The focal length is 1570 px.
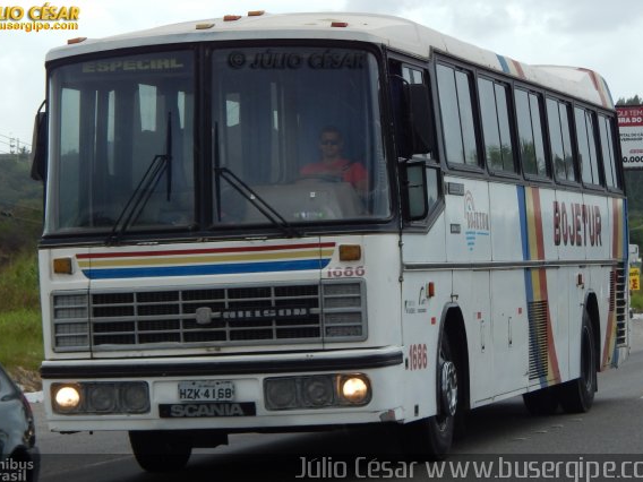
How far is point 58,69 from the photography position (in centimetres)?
1085

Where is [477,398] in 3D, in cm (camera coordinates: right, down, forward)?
(124, 126, 1253)

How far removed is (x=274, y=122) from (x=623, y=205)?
9.68 meters

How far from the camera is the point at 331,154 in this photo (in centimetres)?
1030

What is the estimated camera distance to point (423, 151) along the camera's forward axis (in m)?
10.6

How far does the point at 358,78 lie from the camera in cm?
1039

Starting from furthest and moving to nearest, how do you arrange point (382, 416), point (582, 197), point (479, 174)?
1. point (582, 197)
2. point (479, 174)
3. point (382, 416)

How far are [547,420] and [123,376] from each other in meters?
6.68

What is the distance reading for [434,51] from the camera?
12.0 metres

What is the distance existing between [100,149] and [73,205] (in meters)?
0.42

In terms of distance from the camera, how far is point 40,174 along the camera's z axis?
36.4ft

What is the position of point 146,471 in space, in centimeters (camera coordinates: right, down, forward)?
(-134, 177, 1202)

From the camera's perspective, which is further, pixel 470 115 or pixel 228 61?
pixel 470 115

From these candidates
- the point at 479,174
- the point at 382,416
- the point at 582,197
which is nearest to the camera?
the point at 382,416

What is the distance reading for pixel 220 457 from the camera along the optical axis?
512 inches

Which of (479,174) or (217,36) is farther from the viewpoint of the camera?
(479,174)

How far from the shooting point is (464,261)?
12.2 metres

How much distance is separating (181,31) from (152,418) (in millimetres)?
2611

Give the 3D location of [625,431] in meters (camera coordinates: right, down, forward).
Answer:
(2.69, 1.69, 13.90)

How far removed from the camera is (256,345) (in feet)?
32.9

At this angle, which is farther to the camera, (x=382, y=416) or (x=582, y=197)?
(x=582, y=197)

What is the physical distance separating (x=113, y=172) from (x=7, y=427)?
3.19 m

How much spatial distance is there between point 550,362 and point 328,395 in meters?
5.59
